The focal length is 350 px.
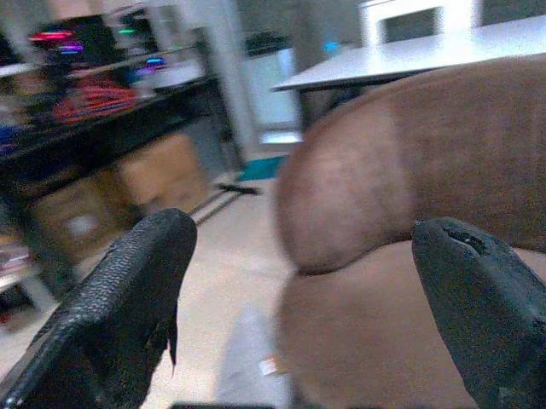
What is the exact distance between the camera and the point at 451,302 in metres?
0.082

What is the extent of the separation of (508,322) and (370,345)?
0.574 metres

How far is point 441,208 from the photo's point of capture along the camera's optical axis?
782 mm

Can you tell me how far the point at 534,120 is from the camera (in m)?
0.666

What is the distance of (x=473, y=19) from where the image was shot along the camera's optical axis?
1284 millimetres

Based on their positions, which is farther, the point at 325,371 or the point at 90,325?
the point at 325,371

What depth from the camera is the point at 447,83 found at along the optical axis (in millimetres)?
763

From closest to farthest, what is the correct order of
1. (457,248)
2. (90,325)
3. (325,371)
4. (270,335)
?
(90,325), (457,248), (325,371), (270,335)

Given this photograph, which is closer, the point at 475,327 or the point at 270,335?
the point at 475,327

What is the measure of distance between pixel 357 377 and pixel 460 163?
0.487 meters

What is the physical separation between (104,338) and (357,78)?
1023 millimetres

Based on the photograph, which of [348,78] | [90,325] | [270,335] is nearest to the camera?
[90,325]

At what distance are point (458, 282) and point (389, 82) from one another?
3.267ft

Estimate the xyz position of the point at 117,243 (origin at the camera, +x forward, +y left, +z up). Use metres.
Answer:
(0.076, 0.035, -0.008)

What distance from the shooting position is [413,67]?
0.925m

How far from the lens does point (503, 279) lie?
6.6cm

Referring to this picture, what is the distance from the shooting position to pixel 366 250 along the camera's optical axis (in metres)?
0.824

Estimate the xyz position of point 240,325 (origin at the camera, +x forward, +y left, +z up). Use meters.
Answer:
(0.751, 0.081, -0.260)

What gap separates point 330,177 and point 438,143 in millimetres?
246

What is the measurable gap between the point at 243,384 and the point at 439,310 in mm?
649

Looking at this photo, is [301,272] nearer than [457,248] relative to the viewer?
No

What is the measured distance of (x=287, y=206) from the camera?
2.457ft

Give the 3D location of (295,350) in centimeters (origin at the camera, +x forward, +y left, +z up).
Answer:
(64.7, -3.3, -27.1)
